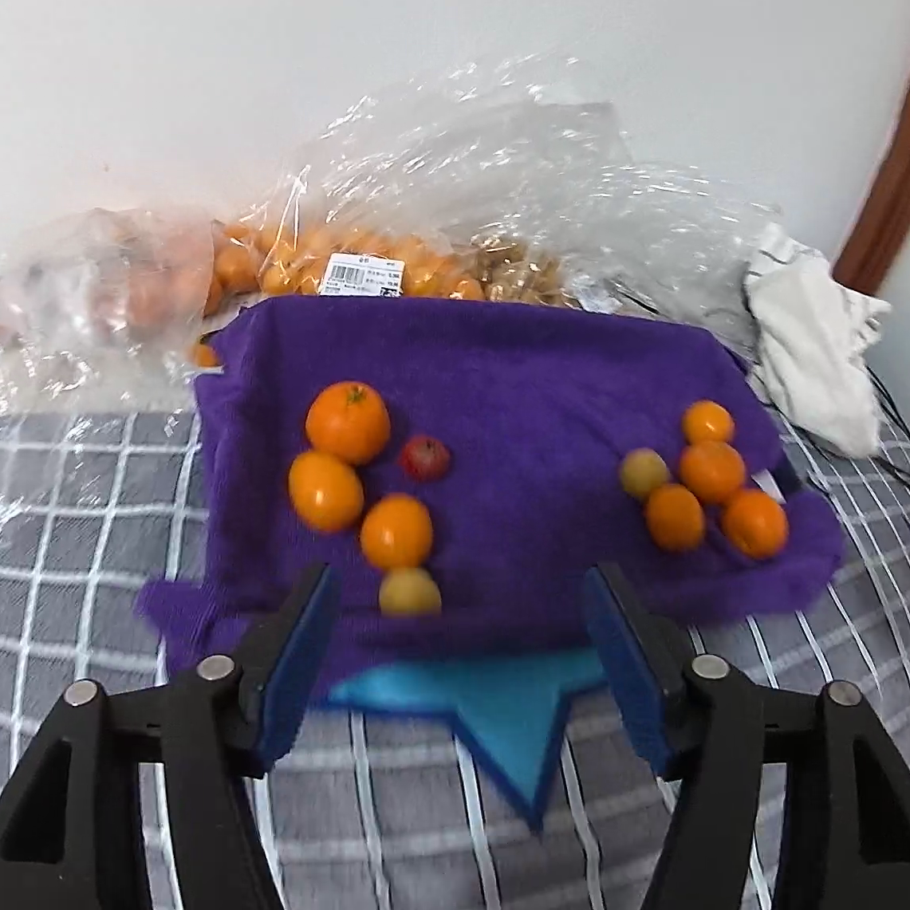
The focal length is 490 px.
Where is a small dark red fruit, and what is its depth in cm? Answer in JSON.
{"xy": [423, 458], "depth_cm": 24.5}
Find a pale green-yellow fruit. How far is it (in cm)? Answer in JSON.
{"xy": [411, 591], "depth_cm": 19.2}
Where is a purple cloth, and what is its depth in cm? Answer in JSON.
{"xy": [539, 397], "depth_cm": 30.7}
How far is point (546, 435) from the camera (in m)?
0.286
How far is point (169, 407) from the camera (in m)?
0.251
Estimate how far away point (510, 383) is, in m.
0.311
